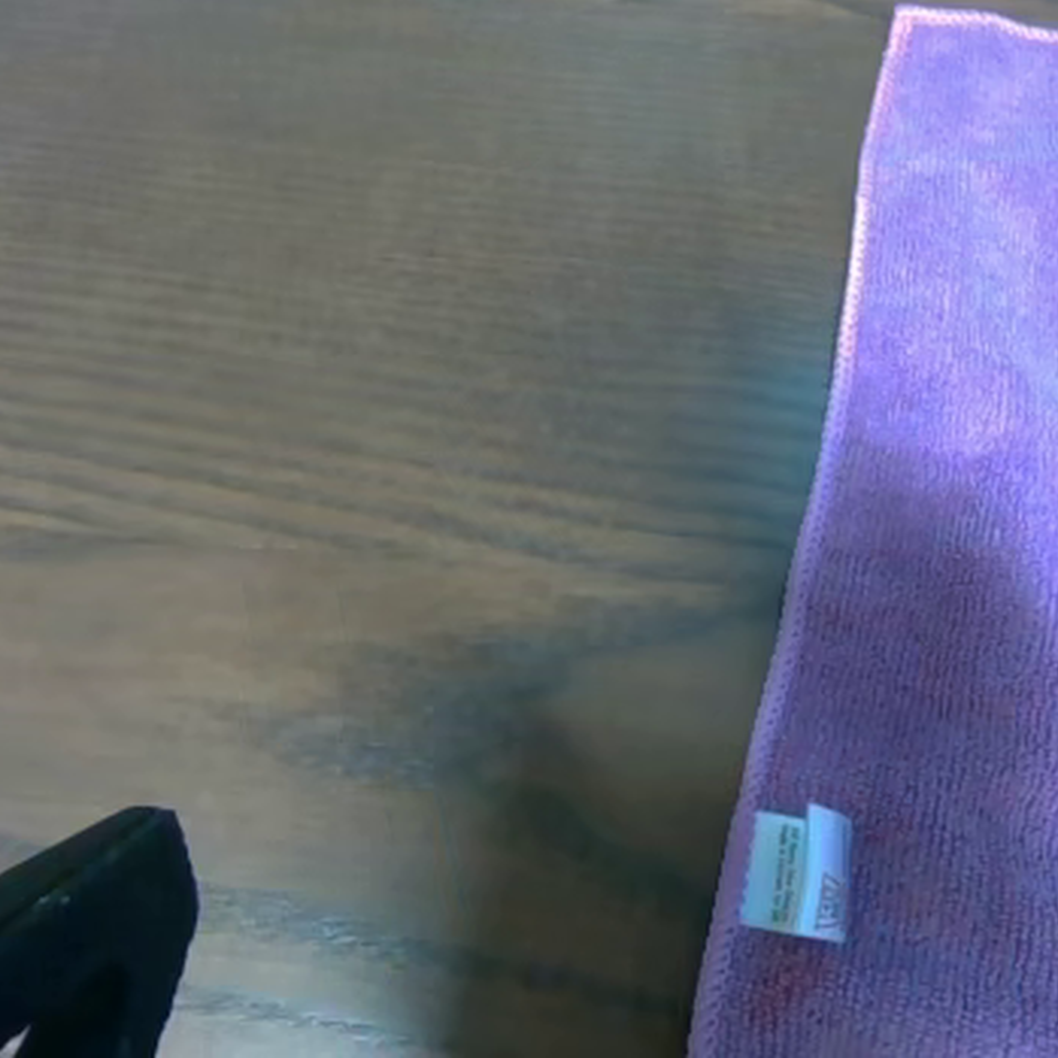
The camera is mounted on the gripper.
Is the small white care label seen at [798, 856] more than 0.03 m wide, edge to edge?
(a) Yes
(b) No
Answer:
b
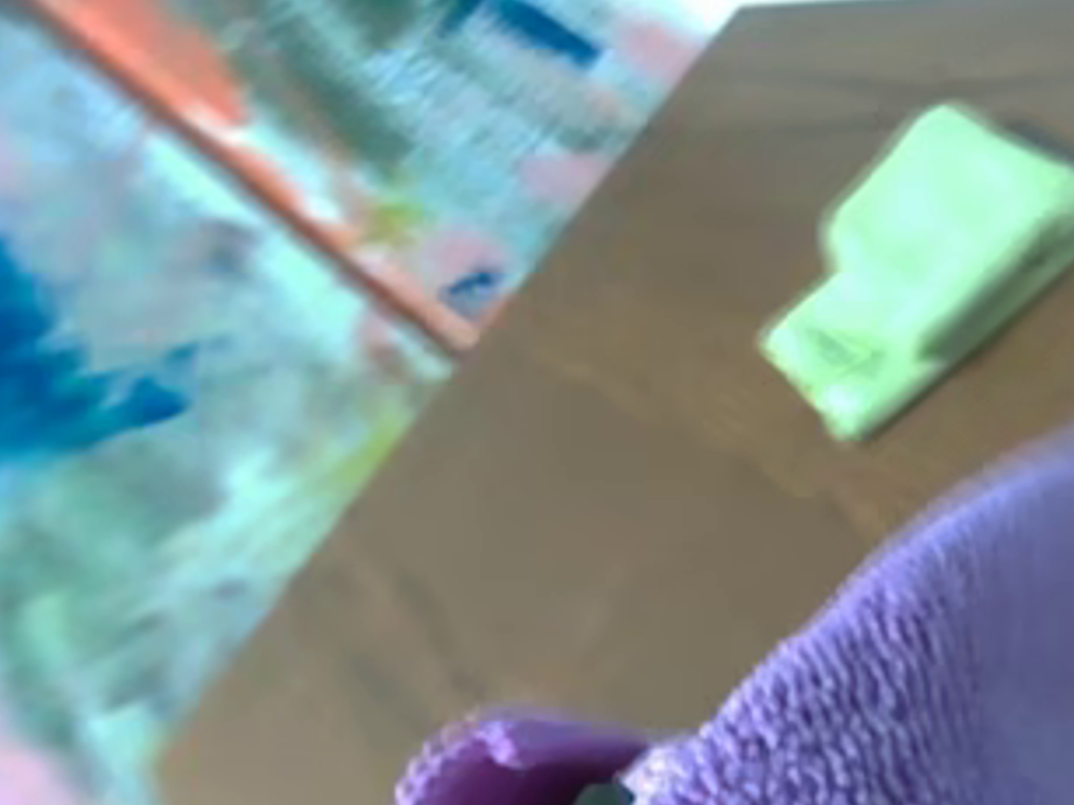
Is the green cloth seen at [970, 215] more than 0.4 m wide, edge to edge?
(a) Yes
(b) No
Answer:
b
